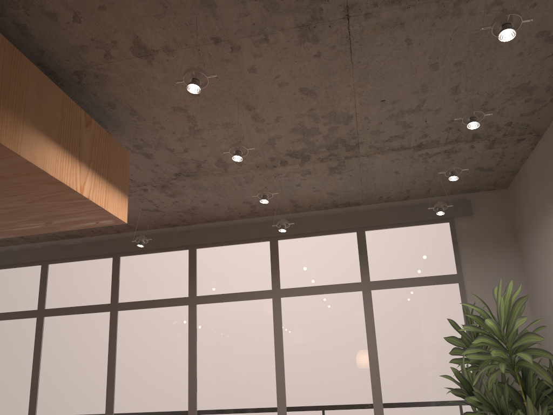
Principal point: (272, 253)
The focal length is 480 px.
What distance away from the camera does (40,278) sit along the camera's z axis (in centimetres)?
619

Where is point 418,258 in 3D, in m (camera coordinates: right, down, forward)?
(1.60, 0.05, 5.25)

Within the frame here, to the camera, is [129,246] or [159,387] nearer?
[159,387]

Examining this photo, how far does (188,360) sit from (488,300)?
336cm

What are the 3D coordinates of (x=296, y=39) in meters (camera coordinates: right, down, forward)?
(0.14, -1.28, 2.84)

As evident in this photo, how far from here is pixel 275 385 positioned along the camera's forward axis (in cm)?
523

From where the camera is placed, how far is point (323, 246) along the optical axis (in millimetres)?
5516

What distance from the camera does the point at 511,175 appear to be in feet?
16.1

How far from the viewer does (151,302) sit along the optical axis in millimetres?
5774

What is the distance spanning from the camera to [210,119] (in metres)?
3.64

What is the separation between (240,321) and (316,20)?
11.6 feet

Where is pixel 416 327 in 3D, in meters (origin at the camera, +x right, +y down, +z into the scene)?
(1.52, 0.79, 5.07)

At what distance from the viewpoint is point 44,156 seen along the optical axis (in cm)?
265

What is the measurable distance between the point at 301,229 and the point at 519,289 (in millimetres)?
2638

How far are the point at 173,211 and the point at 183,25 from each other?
2.94 meters

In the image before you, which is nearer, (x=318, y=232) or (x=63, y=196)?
(x=63, y=196)

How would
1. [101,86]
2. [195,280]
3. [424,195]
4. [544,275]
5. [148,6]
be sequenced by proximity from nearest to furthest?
1. [148,6]
2. [101,86]
3. [544,275]
4. [424,195]
5. [195,280]

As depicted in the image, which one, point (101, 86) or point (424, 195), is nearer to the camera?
point (101, 86)

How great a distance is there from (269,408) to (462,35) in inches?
156

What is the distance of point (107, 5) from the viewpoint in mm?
2533

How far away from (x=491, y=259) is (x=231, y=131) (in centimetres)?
313

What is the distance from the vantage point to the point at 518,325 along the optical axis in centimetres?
324

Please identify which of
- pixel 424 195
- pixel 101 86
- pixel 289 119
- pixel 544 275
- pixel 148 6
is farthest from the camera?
pixel 424 195
